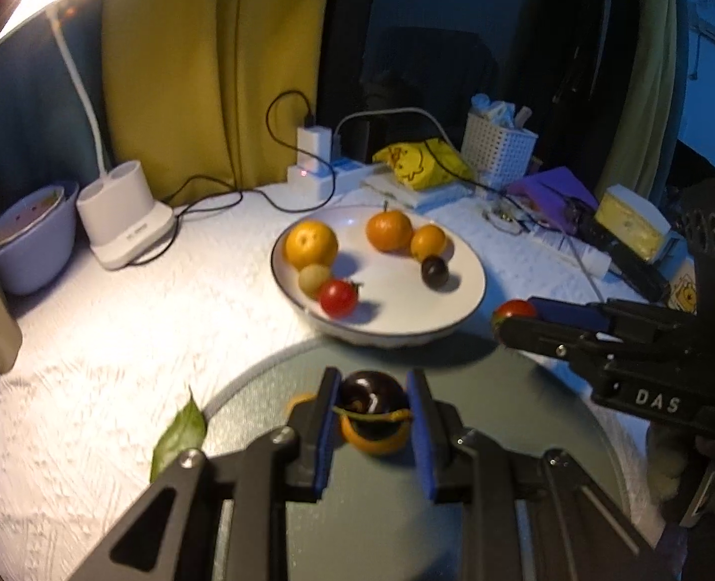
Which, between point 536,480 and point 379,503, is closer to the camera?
point 536,480

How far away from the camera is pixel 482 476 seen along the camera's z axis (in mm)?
58

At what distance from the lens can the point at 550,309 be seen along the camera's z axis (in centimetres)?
16.5

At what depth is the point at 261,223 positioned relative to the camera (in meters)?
0.33

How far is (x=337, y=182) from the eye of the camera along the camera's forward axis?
0.38 metres

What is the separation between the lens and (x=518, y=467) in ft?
0.21

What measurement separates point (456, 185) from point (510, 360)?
0.924 ft

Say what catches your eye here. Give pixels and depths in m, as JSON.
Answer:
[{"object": "white plate", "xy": [467, 307], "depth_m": 0.218}, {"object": "dark cherry", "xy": [373, 392], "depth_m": 0.107}]

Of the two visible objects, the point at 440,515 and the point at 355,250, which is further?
the point at 355,250

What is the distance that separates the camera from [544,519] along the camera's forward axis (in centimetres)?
4.8

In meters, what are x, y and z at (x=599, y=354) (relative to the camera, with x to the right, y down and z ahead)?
(0.106, 0.027, 0.101)

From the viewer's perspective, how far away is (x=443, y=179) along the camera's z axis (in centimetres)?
38.5

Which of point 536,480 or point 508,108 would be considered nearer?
point 536,480

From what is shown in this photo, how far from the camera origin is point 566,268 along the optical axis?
32.1 centimetres

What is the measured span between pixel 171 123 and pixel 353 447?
37.0cm

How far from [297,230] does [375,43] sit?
0.43 meters

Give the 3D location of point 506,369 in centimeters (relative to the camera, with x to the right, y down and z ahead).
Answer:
(11.2, 5.9, 20.7)
